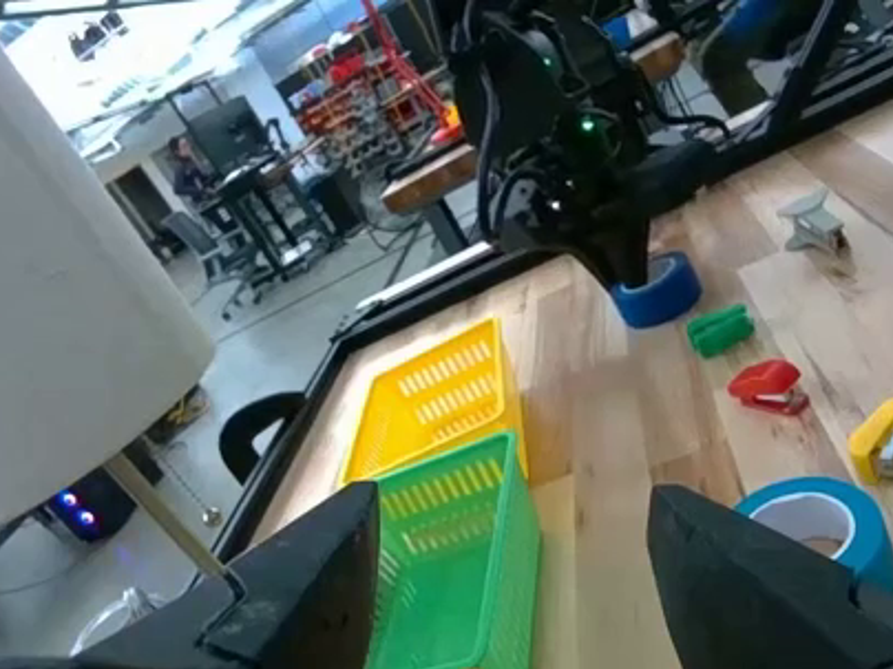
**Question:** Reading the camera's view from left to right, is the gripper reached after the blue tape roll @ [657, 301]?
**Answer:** no

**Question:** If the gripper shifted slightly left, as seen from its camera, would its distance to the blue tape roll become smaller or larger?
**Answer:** larger

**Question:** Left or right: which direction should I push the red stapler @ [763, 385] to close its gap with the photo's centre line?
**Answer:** left

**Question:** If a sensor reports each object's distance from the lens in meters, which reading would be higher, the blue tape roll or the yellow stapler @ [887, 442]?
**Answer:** the blue tape roll

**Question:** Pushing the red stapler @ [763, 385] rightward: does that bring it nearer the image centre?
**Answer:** no

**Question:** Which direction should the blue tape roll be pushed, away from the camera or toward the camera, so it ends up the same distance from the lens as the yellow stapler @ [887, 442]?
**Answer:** toward the camera

